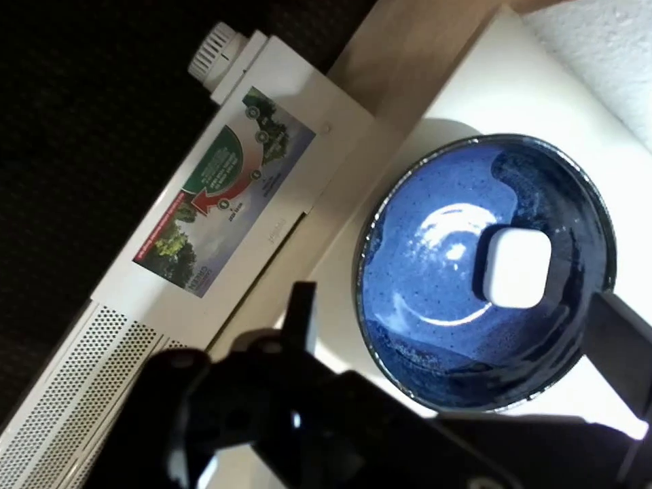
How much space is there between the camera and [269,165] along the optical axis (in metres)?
0.50

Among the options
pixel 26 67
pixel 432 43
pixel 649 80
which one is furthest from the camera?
pixel 26 67

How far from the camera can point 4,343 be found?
1.12m

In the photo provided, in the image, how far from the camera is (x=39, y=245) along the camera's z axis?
42.41 inches

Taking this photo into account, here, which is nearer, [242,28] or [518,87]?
[518,87]

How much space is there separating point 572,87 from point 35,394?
561 mm

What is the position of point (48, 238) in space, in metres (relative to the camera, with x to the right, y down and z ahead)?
(-0.569, -0.013, 1.078)

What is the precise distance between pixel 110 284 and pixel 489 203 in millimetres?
362

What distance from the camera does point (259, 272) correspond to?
0.53 meters

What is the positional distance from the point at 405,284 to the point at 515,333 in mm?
99

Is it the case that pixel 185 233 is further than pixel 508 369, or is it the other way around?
pixel 185 233

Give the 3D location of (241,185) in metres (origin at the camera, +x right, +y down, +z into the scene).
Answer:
(-0.083, -0.059, 0.500)

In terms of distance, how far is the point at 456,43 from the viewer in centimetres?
42.8

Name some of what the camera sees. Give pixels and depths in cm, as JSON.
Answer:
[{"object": "dark blue bowl", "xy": [421, 271], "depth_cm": 36.3}]

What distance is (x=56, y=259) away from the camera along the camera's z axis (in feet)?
3.58

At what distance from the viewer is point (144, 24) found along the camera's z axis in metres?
1.01

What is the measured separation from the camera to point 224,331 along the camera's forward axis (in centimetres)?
54.2

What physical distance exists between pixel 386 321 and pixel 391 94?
10.47 inches
